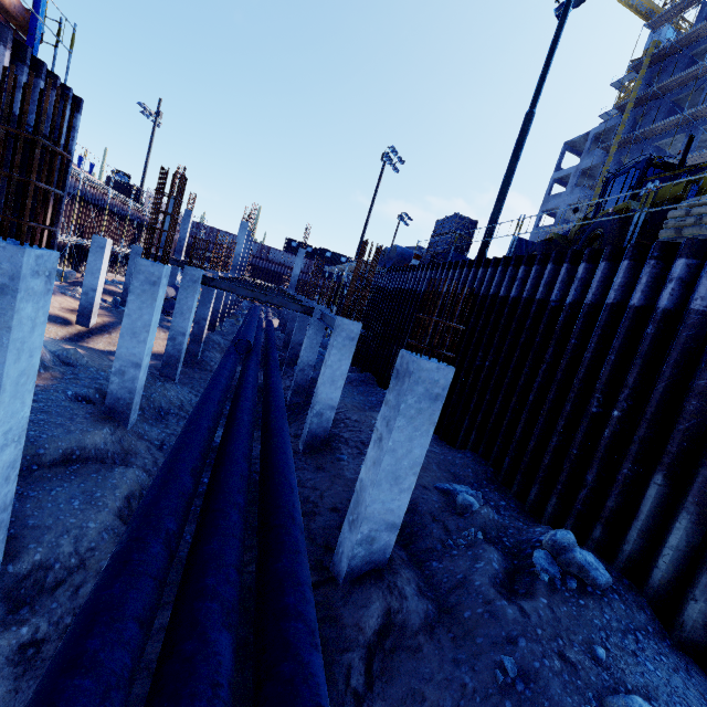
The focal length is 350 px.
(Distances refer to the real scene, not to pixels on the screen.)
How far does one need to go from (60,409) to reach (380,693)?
28.5ft

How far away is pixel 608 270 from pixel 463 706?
787 centimetres

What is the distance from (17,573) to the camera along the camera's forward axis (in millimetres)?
4773

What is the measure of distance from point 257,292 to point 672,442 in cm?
1267

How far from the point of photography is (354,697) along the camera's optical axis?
13.1 ft

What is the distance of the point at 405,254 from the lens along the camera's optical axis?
875 inches

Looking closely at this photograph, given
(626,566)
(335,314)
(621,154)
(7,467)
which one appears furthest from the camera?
(621,154)

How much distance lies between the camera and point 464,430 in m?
10.5

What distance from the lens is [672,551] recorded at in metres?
5.23

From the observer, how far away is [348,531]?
17.7 feet

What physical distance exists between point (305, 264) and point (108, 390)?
53325mm

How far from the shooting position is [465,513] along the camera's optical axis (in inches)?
269

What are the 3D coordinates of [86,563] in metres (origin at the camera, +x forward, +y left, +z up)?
(5.39, 4.07, -3.21)

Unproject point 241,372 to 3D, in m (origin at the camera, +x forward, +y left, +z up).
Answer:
(12.36, 3.92, -0.68)

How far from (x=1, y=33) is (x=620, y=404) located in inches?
497

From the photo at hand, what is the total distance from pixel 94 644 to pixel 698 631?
7.19 meters

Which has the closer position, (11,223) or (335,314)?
(11,223)

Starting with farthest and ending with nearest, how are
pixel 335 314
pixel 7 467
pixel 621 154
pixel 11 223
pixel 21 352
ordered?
1. pixel 621 154
2. pixel 335 314
3. pixel 11 223
4. pixel 7 467
5. pixel 21 352

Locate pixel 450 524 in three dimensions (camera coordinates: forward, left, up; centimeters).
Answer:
(652, -178, -315)

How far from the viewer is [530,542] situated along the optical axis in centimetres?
620

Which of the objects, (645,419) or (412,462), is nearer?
(412,462)

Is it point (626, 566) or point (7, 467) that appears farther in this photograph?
point (626, 566)

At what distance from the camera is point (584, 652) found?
14.1 ft
